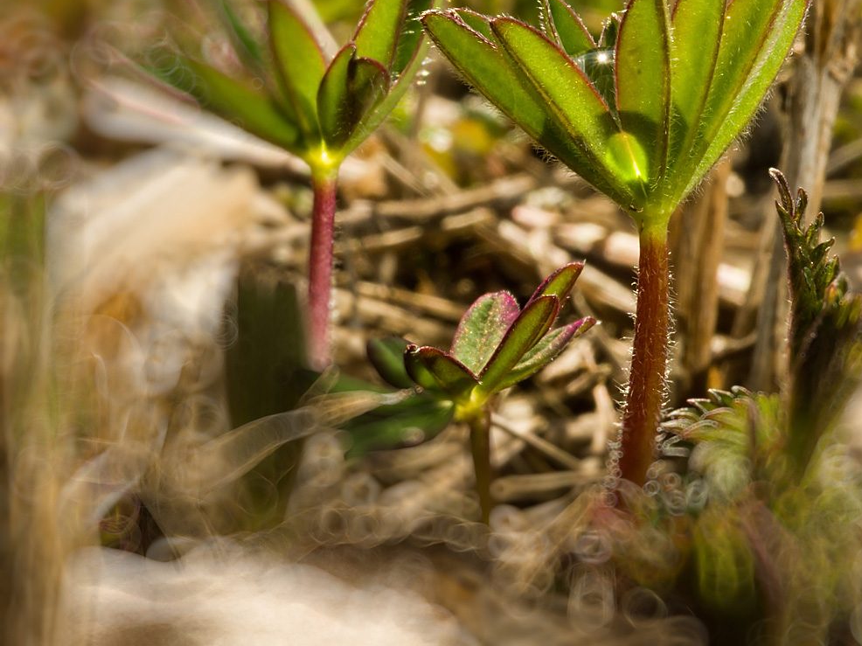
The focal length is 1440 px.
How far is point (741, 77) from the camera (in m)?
0.168
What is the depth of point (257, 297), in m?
0.192
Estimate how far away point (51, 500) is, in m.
0.140
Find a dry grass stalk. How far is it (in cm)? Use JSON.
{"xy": [815, 116], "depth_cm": 19.9}
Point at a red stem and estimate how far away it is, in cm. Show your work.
Location: (646, 357)
Edge pixels: (636, 483), (659, 223)
Size in the image = √((659 − 636)² + (483 − 223)²) = 261 px
Actual size ≈ 3.2 cm
Depth = focal length × actual size ÷ size in the image = 1440 × 3.2 ÷ 261 = 17.7 cm
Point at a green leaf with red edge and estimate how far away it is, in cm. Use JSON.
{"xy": [697, 34], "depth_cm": 16.8}
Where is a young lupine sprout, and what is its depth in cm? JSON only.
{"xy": [641, 113], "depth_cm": 16.8}
